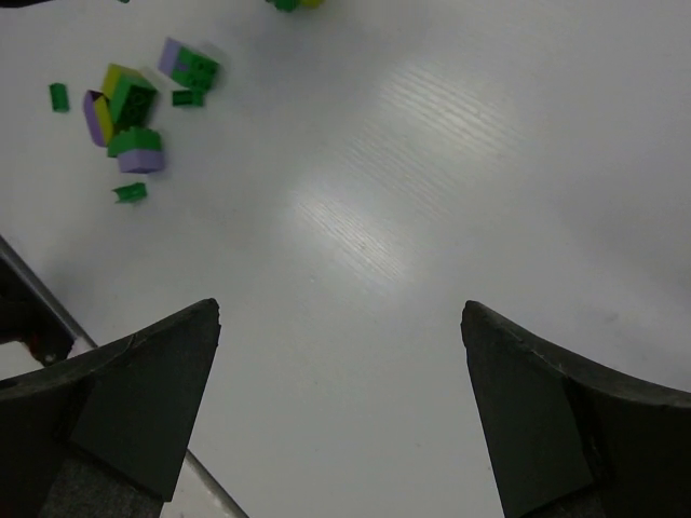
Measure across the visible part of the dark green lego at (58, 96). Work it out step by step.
Actual size ≈ 3.4 cm
Endpoints: (57, 83), (61, 112)
Size in the image = √((61 − 57)² + (112 − 83)²) = 29 px
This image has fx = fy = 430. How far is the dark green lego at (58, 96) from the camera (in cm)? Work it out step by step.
Distance = focal length × actual size ÷ size in the image = 430 × 3.4 ÷ 29 = 50.4 cm
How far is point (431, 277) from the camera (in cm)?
33.4
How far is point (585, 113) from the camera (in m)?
0.273
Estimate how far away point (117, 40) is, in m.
0.459
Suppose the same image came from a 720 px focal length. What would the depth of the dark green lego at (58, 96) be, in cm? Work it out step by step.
Distance = focal length × actual size ÷ size in the image = 720 × 3.4 ÷ 29 = 84.4 cm
